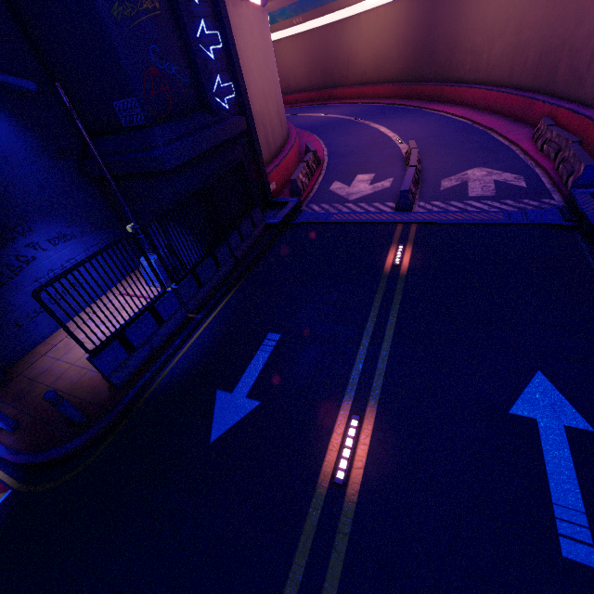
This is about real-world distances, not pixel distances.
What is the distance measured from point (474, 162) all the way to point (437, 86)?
1670 cm

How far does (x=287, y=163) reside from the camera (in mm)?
16531

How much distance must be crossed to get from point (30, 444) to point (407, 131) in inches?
969

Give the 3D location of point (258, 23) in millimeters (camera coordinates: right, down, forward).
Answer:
(-1869, -13265, 14414)

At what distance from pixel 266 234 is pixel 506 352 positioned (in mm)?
8805

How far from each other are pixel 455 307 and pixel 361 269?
2.91 metres

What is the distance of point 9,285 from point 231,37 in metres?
10.7

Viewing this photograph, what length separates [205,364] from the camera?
7.37 metres

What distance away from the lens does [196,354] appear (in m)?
7.71

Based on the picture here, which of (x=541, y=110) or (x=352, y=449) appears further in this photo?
(x=541, y=110)

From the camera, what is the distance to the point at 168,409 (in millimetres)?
6531

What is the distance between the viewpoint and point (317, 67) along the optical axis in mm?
39219

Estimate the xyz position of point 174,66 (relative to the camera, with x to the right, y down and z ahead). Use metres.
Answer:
(-3.63, -6.86, 8.84)

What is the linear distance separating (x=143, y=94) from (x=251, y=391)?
8.31m

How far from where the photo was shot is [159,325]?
7953mm

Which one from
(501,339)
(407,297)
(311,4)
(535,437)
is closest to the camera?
(535,437)

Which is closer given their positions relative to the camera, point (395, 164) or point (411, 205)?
point (411, 205)

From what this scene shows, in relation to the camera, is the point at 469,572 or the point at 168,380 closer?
the point at 469,572

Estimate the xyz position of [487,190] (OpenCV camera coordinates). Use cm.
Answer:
(751, -418, 1169)

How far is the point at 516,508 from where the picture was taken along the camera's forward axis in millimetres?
4164

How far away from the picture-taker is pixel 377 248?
997 centimetres

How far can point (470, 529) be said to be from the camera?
161 inches

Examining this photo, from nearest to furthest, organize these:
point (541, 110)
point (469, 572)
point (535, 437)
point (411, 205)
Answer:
1. point (469, 572)
2. point (535, 437)
3. point (411, 205)
4. point (541, 110)
